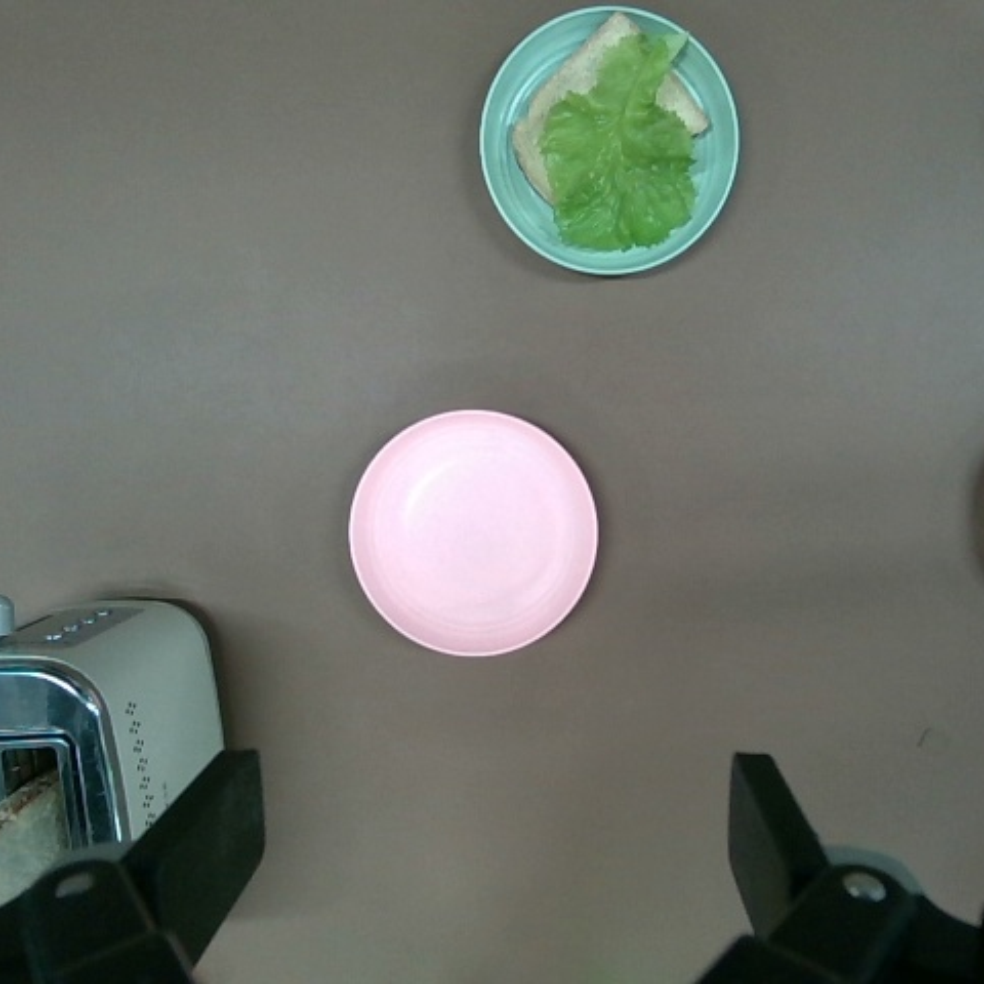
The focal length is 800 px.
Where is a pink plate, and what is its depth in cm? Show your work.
Position in the image: (474, 529)
Edge pixels: (349, 533), (597, 533)
Size in pixels = 597 - 349 = 248 px
Actual size: about 20.1 cm
Depth = focal length * actual size / size in pixels = 800 * 20.1 / 248 = 64.8 cm
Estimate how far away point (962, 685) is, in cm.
67.6
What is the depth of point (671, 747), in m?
0.68
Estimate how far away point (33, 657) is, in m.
0.50
